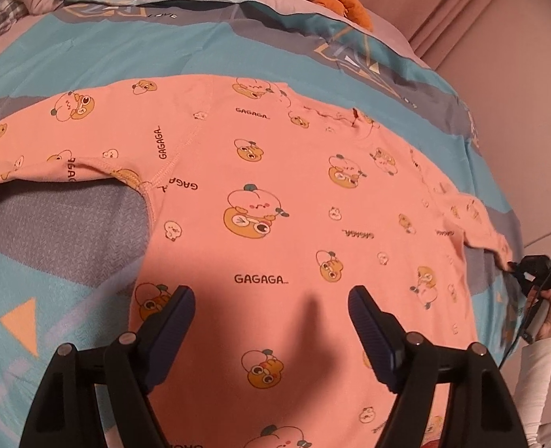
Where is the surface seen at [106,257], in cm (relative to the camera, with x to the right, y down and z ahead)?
(-9.9, 2.0, 11.7)

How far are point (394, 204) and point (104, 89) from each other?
324 millimetres

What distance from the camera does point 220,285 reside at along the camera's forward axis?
135mm

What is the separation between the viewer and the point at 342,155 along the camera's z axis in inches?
9.49

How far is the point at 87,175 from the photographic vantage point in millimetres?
121

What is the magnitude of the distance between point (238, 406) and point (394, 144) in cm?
33.7

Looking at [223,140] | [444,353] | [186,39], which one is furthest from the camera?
[186,39]

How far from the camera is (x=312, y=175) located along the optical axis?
0.684ft

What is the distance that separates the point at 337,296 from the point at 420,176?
0.235m

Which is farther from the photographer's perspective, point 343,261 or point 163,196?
point 343,261

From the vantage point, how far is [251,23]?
0.358 m

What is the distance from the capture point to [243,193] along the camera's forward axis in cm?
17.3

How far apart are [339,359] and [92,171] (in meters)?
0.205

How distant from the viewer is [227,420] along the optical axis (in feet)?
0.321

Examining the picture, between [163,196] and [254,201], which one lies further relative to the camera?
[254,201]

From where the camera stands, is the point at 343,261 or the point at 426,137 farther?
the point at 426,137

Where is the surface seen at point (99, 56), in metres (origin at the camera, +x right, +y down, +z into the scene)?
(-0.221, -0.212, 0.189)

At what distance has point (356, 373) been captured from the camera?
0.138 m

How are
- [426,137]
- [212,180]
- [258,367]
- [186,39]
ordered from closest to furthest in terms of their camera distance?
[258,367]
[212,180]
[186,39]
[426,137]

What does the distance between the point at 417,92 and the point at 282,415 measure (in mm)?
749

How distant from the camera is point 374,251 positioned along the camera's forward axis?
0.197 m

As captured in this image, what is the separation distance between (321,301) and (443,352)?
97 millimetres

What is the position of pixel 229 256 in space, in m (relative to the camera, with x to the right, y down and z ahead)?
(-0.028, 0.020, 0.146)
